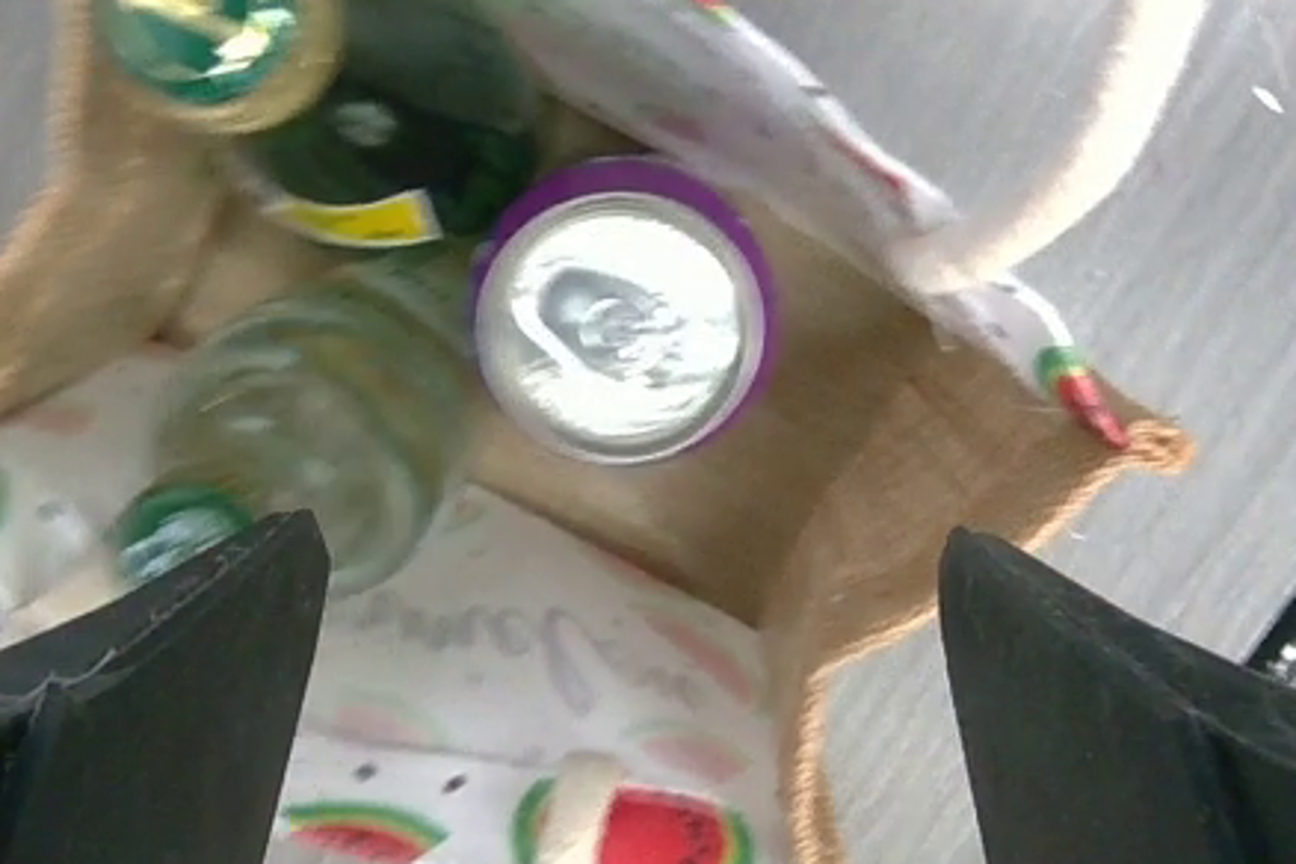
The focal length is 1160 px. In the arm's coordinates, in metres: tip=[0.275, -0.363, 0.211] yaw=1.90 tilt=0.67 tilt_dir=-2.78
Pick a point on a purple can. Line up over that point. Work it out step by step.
Purple can: pixel (622, 279)
Going straight down, the gripper lands at: (643, 405)
Gap right in the image ≈ -0.004 m
Gap up in the image ≈ 0.025 m
Image right, in the arm's axes = (cos(yaw), sin(yaw)) = (cos(1.90), sin(1.90)) = (-0.323, 0.946)
Image up, in the arm's axes = (-sin(yaw), cos(yaw)) = (-0.946, -0.323)
Move = gap right × image right + gap up × image up = -0.004 × (-0.323, 0.946) + 0.025 × (-0.946, -0.323) = (-0.022, -0.012) m
Goal = tip + move = (0.275, -0.363) + (-0.022, -0.012) = (0.253, -0.375) m
Distance to move = √((-0.022)² + (-0.012)²) = 0.025 m
Lined up to begin with (within 0.02 m)? 0.025 ≥ 0.02, so no
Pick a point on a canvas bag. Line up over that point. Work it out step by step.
Canvas bag: pixel (871, 418)
Going straight down, the gripper lands at: (643, 405)
Gap right in the image ≈ 0.065 m
Gap up in the image ≈ -0.026 m
Image right, in the arm's axes = (cos(yaw), sin(yaw)) = (cos(1.90), sin(1.90)) = (-0.323, 0.946)
Image up, in the arm's axes = (-sin(yaw), cos(yaw)) = (-0.946, -0.323)
Move = gap right × image right + gap up × image up = 0.065 × (-0.323, 0.946) + (-0.026) × (-0.946, -0.323) = (0.004, 0.070) m
Goal = tip + move = (0.275, -0.363) + (0.004, 0.070) = (0.279, -0.293) m
Distance to move = √(0.004² + 0.070²) = 0.070 m
Lined up to begin with (within 0.02 m)? 0.070 ≥ 0.02, so no
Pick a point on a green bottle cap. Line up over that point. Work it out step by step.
Green bottle cap: pixel (214, 13)
Going straight down, the gripper lands at: (643, 405)
Gap right in the image ≈ -0.053 m
Gap up in the image ≈ 0.066 m
Image right, in the arm's axes = (cos(yaw), sin(yaw)) = (cos(1.90), sin(1.90)) = (-0.323, 0.946)
Image up, in the arm's axes = (-sin(yaw), cos(yaw)) = (-0.946, -0.323)
Move = gap right × image right + gap up × image up = -0.053 × (-0.323, 0.946) + 0.066 × (-0.946, -0.323) = (-0.045, -0.071) m
Goal = tip + move = (0.275, -0.363) + (-0.045, -0.071) = (0.230, -0.434) m
Distance to move = √((-0.045)² + (-0.071)²) = 0.084 m
Lined up to begin with (within 0.02 m)? 0.084 ≥ 0.02, so no
